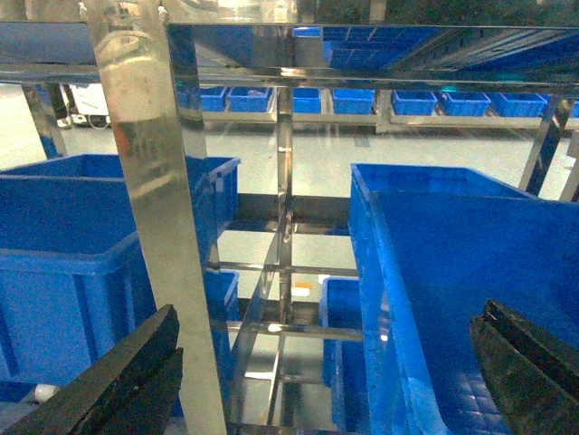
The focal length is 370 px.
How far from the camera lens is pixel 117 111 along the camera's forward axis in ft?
0.593

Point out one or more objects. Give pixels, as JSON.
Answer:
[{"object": "tub", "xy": [453, 271]}]

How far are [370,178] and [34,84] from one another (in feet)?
2.893

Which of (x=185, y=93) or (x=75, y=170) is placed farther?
(x=75, y=170)

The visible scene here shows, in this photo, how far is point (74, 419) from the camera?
64 mm

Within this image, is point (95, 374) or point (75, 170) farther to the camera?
point (75, 170)

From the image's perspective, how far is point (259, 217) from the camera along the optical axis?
99.9 cm

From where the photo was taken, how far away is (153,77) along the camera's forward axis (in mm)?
172

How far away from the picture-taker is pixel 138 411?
3.17 inches

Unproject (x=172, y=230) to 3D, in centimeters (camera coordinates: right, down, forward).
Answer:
(-7.4, 0.2, 21.7)

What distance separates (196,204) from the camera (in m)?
0.215

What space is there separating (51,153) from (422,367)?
111.1cm

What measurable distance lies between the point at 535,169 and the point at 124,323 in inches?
38.70

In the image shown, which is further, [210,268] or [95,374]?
[210,268]

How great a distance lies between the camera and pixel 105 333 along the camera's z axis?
38.4cm

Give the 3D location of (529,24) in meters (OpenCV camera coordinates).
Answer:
(0.100, -0.087, 0.157)

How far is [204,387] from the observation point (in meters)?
0.295

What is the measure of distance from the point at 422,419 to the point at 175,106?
0.694 ft
